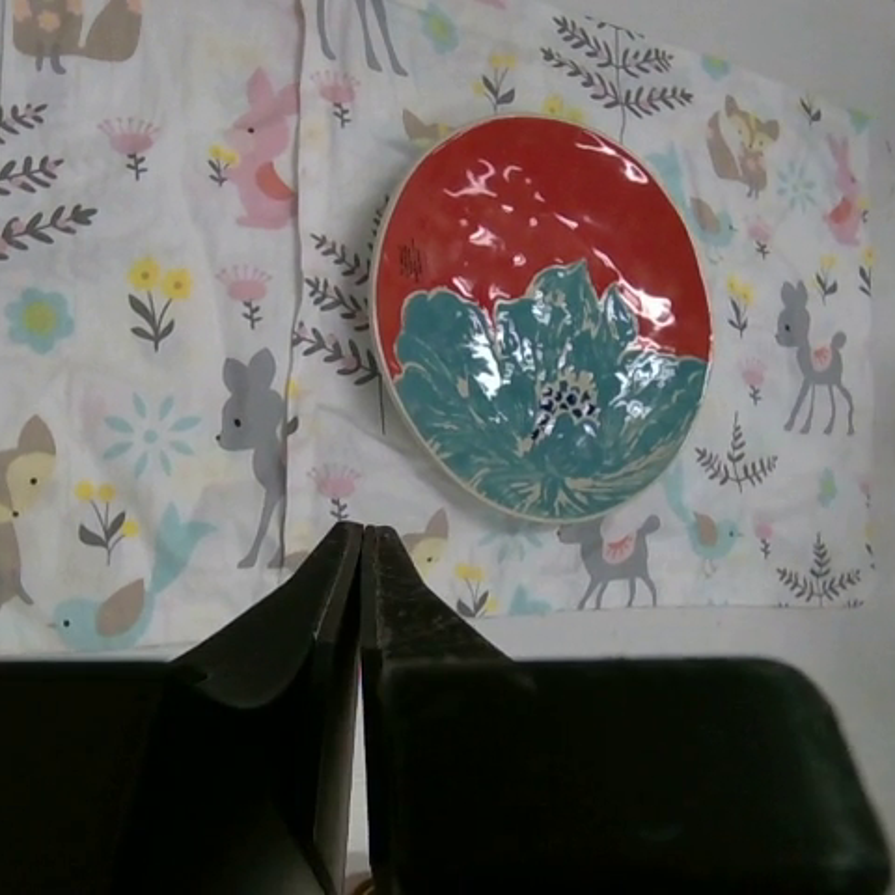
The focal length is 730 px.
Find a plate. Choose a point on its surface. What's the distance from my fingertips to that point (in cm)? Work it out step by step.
Where the fingertips would meet: at (360, 537), depth ≈ 14.9 cm
Plate: at (543, 316), depth ≈ 39.7 cm
Forward = object depth - fingertip depth = 39.7 - 14.9 = 24.8 cm
Right of the fingertips ≈ 9.0 cm
Down from the fingertips ≈ -9.3 cm
Total distance = √(forward² + right² + down²) = √(24.8² + 9.0² + (-9.3)²) = 28.0 cm
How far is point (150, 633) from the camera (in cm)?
31.8
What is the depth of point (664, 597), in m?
0.434
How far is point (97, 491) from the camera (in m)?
0.311
